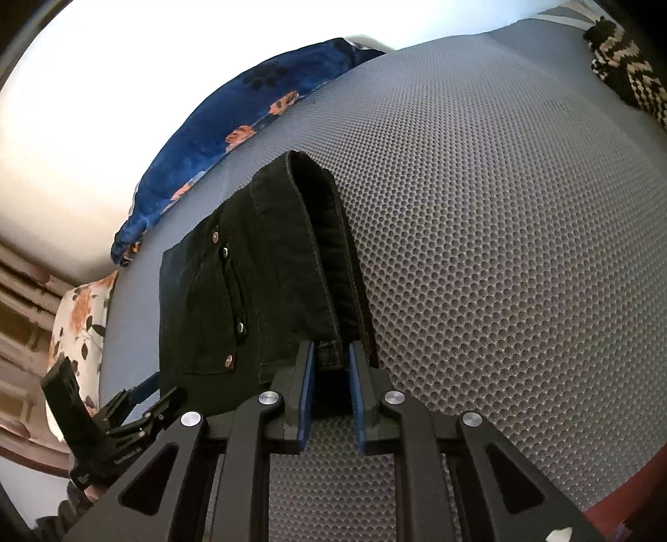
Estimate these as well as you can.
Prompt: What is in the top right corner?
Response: It is a piece of black and beige patterned fabric.

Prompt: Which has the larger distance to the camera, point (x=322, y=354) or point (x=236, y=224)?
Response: point (x=236, y=224)

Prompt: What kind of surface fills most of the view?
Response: It is a grey padded surface with a textured, mesh-like cover.

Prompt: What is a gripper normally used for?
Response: Grasping and moving objects

